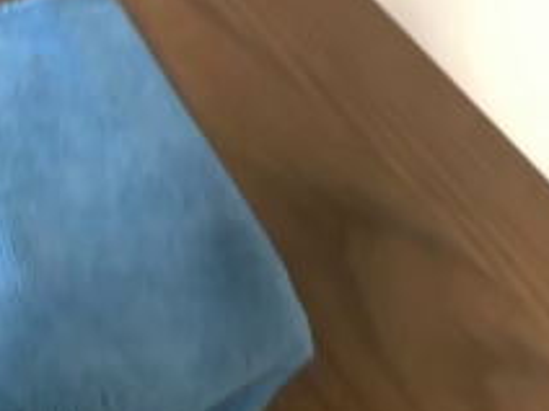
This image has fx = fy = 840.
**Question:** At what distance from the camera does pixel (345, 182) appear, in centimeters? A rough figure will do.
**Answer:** Looks like 33 centimeters.

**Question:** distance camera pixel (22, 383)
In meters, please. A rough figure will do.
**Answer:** Roughly 0.20 meters from the viewpoint.

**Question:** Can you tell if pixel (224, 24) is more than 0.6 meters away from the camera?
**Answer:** no

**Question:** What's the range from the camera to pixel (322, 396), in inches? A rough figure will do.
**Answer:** Close to 12 inches.

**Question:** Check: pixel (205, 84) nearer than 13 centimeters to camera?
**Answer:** no

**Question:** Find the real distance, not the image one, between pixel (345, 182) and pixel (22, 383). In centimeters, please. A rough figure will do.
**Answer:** 16 centimeters

